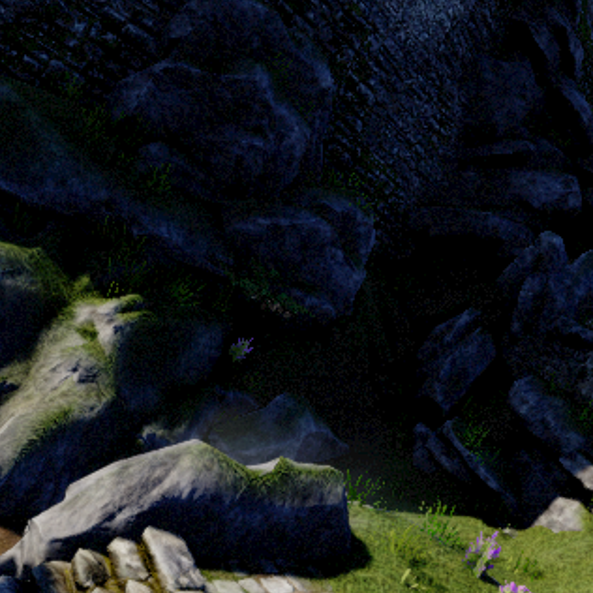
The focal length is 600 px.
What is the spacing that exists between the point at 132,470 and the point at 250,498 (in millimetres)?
1344

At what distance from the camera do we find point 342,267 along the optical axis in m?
16.4

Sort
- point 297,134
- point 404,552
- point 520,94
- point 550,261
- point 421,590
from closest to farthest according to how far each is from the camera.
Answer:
point 421,590, point 404,552, point 297,134, point 550,261, point 520,94

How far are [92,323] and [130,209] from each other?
295 centimetres

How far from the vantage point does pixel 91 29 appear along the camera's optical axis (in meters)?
15.8

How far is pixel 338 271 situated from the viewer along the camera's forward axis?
16.4 metres

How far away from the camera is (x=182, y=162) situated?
14400mm

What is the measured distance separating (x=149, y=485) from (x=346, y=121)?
51.8ft

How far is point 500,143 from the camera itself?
23.1m

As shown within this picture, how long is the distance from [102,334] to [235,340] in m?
3.84

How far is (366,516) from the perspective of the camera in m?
9.26

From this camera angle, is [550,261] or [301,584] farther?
[550,261]

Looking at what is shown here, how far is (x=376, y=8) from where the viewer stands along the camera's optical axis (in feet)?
64.5

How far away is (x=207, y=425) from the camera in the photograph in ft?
40.9

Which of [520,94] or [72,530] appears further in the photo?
[520,94]

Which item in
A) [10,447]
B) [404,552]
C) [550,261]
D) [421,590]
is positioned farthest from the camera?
[550,261]

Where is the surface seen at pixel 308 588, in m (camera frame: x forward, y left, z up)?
(7.10, -0.17, -3.56)

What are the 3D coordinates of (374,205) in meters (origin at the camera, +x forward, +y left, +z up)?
(21.71, -2.92, 3.19)

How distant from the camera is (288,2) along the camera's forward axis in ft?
58.9

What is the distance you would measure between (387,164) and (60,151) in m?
12.1

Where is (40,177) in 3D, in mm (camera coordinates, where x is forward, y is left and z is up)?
(12136, 4530, 2096)

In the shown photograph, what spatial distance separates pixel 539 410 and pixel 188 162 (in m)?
9.93

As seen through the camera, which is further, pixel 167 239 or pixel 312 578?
pixel 167 239
